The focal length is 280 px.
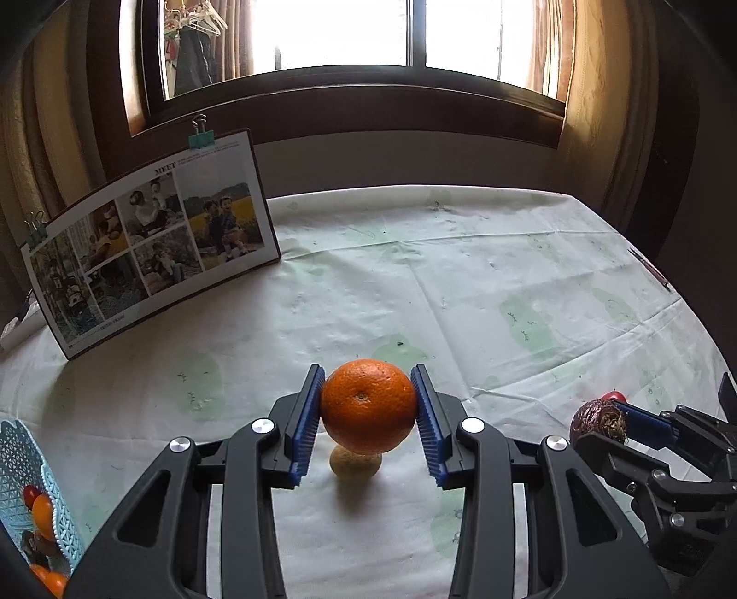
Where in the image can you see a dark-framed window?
(341, 46)

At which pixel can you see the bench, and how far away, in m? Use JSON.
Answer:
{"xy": [460, 286], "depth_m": 0.254}

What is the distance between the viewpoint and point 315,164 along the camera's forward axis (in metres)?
0.57

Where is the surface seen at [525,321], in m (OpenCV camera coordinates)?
(0.141, 0.018, 0.221)

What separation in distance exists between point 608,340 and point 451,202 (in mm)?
276

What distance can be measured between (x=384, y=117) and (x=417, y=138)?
3.61 inches

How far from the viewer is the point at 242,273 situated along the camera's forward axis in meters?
0.27

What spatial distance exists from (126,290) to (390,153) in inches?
23.06

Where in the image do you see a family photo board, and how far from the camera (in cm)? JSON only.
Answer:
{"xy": [152, 240], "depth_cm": 20.8}

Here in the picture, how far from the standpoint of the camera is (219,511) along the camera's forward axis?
0.12m

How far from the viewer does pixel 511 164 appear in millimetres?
651

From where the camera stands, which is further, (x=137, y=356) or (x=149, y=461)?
(x=137, y=356)

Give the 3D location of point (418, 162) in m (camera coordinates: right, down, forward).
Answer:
(0.128, -0.335, 0.614)

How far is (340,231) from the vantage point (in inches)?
12.64

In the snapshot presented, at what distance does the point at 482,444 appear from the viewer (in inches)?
2.65

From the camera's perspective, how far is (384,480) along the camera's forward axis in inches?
5.43

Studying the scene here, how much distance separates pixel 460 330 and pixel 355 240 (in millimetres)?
154

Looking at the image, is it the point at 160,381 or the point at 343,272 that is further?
the point at 343,272

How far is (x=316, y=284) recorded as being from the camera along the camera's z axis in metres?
0.26
